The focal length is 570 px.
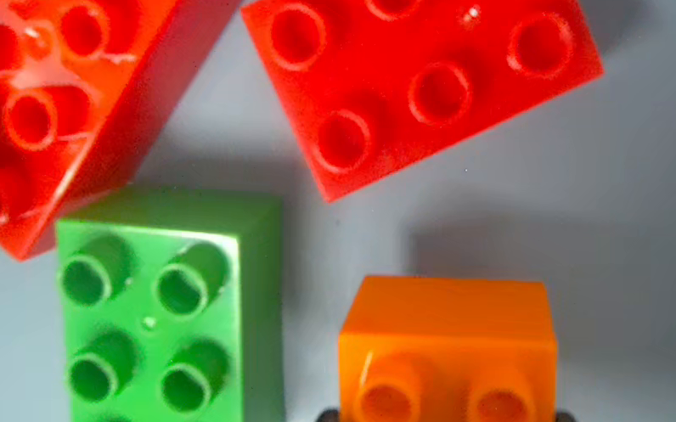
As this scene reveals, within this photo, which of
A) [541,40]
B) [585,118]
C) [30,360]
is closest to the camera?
[541,40]

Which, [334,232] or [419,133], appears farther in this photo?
[334,232]

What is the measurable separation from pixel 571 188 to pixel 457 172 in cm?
2.2

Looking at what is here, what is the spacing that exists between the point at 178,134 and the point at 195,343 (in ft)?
0.126

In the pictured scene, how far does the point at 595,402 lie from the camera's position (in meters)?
0.116

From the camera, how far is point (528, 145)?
104mm

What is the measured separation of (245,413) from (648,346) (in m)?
0.077

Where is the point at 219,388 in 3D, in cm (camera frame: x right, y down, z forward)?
(-1.8, 2.6, 10.4)

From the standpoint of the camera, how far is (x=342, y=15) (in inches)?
3.36

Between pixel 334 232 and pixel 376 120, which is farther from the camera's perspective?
pixel 334 232

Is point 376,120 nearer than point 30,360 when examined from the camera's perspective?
Yes

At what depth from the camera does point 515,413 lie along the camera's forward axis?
83mm

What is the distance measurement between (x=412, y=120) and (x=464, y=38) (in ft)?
0.047

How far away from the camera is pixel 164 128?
12.0 centimetres

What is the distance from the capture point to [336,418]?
0.098 meters

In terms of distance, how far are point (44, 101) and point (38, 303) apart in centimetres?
6.2

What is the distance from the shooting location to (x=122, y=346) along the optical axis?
10.6 cm

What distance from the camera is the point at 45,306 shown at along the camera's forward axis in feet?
0.465

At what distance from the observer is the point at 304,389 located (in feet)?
0.429

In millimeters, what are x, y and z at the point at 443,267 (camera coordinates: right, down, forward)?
(22, 10, 115)

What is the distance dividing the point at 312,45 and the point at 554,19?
1.44 inches

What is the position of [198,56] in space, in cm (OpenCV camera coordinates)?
(-2.5, -2.7, 10.8)

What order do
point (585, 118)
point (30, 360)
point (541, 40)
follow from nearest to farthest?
point (541, 40)
point (585, 118)
point (30, 360)
